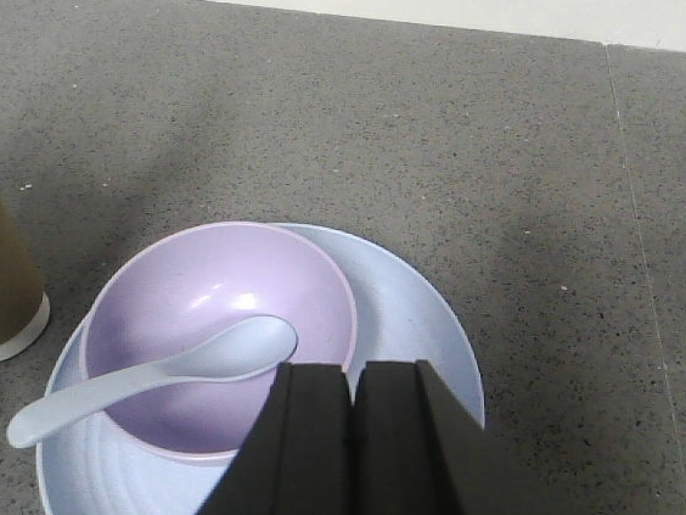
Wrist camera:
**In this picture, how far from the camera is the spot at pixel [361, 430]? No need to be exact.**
0.09 meters

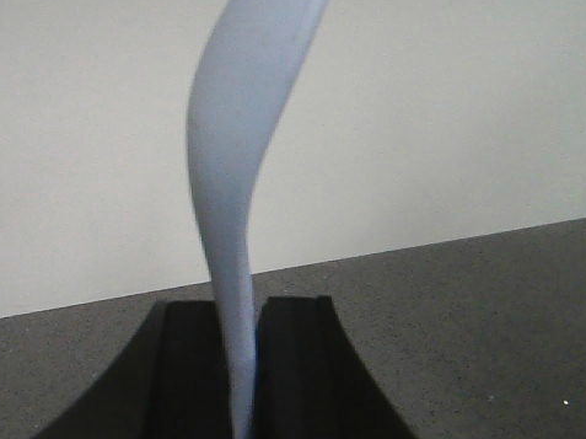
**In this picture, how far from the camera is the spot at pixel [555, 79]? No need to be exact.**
0.77 meters

